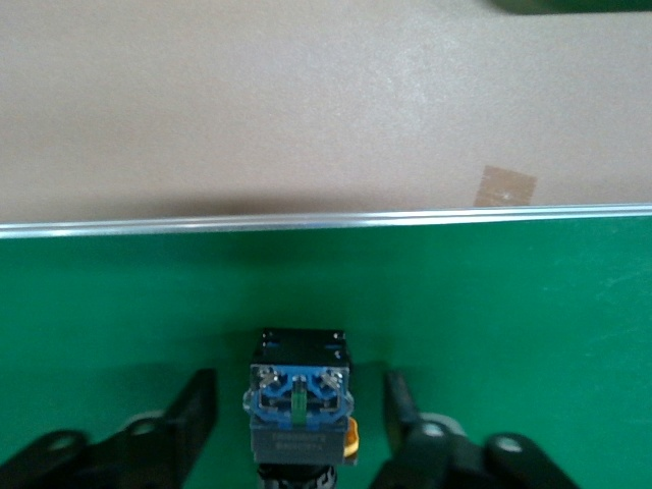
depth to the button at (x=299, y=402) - 0.128 m.
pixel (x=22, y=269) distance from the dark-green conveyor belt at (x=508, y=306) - 0.182 m.
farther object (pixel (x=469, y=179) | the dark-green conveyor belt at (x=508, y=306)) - Pixel (x=469, y=179).
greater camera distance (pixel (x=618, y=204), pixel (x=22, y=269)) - Pixel (x=618, y=204).
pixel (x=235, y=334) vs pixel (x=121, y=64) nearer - Pixel (x=235, y=334).
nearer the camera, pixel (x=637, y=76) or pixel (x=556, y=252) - Pixel (x=556, y=252).
